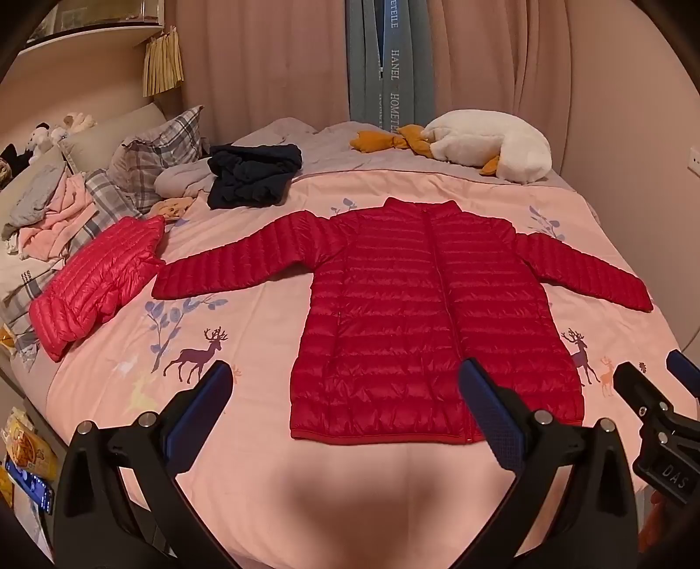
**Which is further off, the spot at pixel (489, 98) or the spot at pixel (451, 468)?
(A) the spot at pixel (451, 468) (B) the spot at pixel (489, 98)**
B

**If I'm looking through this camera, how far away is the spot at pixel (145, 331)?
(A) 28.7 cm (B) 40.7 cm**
B

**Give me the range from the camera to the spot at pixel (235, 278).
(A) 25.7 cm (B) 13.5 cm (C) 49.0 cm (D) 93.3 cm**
C

